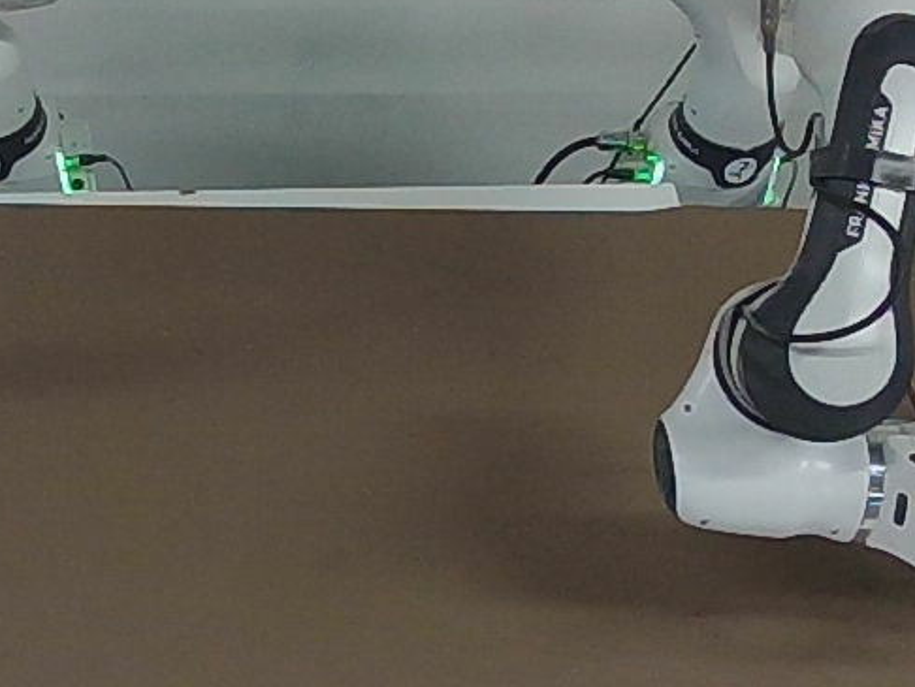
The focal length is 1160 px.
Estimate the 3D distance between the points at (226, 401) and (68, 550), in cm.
20.5
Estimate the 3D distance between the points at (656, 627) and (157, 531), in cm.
43.2
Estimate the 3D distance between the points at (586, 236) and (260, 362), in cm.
38.1
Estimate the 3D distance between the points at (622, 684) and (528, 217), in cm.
53.3
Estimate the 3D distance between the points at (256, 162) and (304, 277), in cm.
88.1
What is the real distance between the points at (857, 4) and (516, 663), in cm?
53.7
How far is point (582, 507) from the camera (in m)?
1.031
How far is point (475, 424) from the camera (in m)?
1.079
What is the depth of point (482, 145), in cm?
199.4
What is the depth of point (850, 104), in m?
0.688
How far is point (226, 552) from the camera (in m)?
0.995
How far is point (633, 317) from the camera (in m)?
1.167
